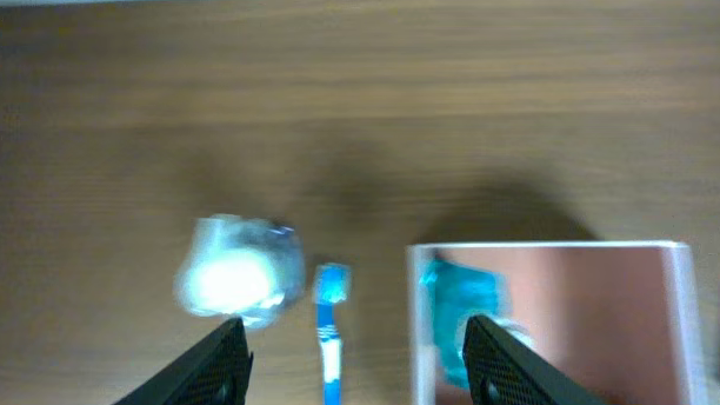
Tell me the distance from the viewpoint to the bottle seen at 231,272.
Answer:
Depth: 24.3 centimeters.
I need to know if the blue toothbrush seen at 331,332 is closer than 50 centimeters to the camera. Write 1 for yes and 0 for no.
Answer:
1
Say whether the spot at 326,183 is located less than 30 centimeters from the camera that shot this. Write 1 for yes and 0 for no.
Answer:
0
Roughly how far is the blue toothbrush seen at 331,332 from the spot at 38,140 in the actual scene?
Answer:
Just about 38.2 centimeters.
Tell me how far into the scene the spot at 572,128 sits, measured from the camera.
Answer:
I'd say 38.5 centimeters.
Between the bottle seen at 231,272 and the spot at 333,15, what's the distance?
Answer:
30.4 centimeters or so.
